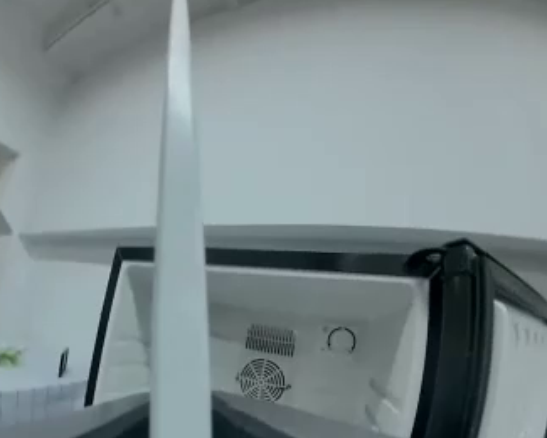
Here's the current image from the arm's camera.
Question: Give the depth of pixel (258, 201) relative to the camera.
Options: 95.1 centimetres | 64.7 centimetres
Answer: 95.1 centimetres

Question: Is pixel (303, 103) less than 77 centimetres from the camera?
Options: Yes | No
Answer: No

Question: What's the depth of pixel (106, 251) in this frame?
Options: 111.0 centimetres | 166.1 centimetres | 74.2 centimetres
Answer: 111.0 centimetres

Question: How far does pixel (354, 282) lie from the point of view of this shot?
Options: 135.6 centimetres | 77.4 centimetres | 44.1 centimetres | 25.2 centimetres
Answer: 25.2 centimetres

